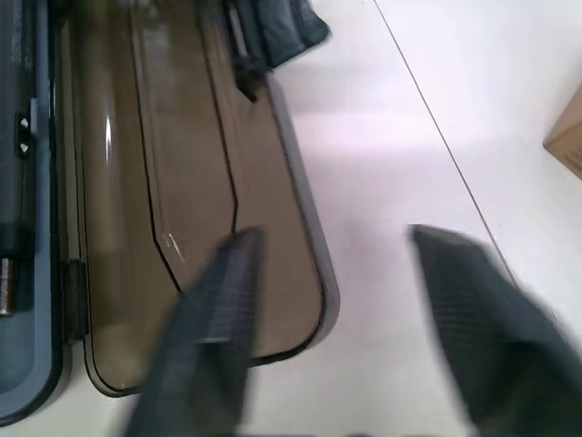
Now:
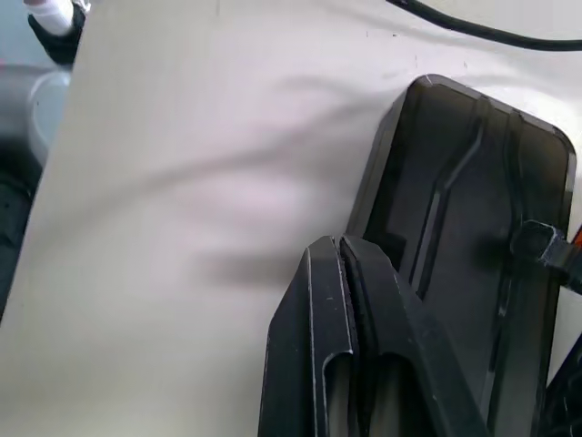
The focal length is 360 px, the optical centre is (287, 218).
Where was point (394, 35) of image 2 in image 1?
out of view
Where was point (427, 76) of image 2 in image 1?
out of view
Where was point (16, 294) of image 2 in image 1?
out of view
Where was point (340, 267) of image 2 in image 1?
on the gripper
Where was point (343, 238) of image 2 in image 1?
on the gripper
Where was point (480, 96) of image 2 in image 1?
out of view
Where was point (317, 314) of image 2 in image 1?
on the gripper
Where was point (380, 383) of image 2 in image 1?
on the gripper
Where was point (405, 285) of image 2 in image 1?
on the gripper
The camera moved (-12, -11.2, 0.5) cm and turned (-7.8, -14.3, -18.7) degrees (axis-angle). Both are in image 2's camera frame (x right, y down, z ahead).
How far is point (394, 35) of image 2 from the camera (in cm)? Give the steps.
Same point in image 1: out of view, so can't triangulate
Depth by eye: about 16.5 cm
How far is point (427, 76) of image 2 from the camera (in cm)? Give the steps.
Same point in image 1: out of view, so can't triangulate
Depth by eye: about 13.6 cm
